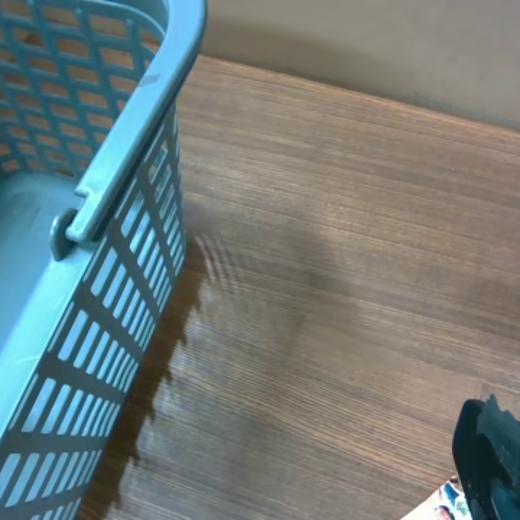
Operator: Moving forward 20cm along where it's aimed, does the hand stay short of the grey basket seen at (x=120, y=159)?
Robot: nope
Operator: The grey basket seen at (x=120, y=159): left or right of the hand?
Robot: left
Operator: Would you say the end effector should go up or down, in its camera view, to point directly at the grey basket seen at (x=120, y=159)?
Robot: up
